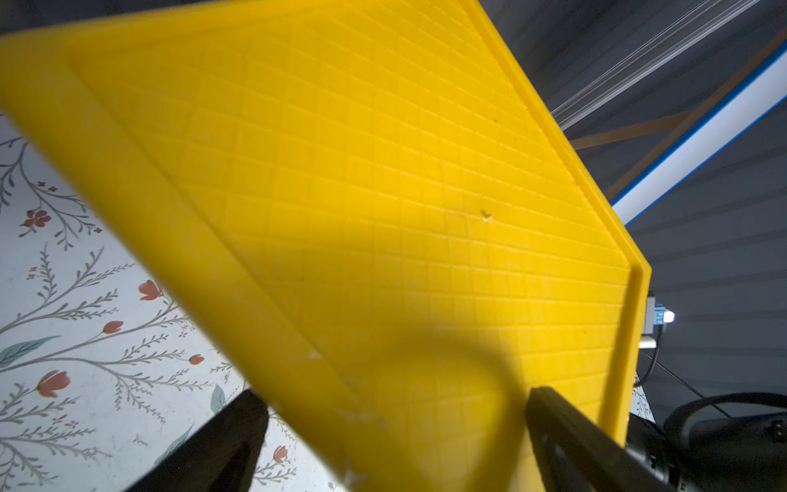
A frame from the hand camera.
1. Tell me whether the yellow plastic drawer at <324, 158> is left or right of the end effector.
From what I can see, left.
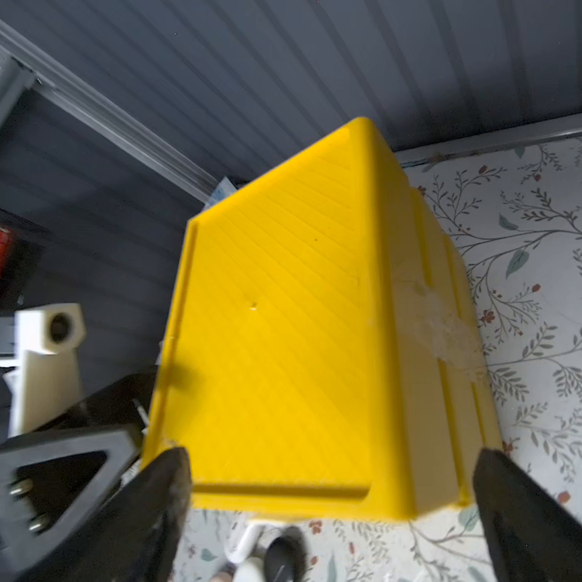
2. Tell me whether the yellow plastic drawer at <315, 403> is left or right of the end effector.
From what I can see, left.
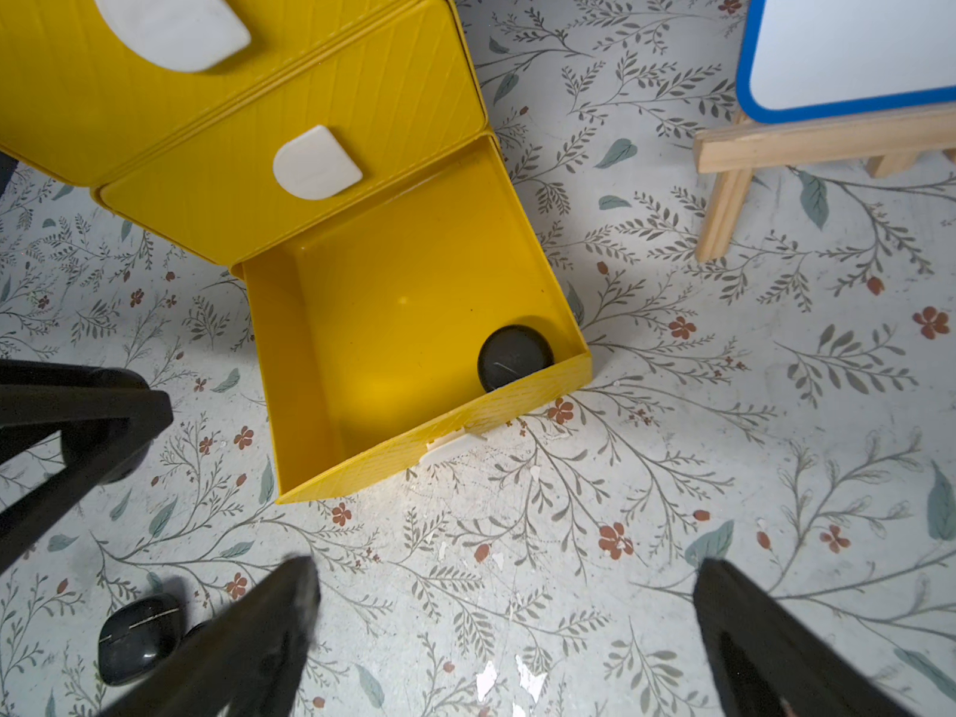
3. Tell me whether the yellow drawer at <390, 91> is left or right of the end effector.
From what I can see, left.
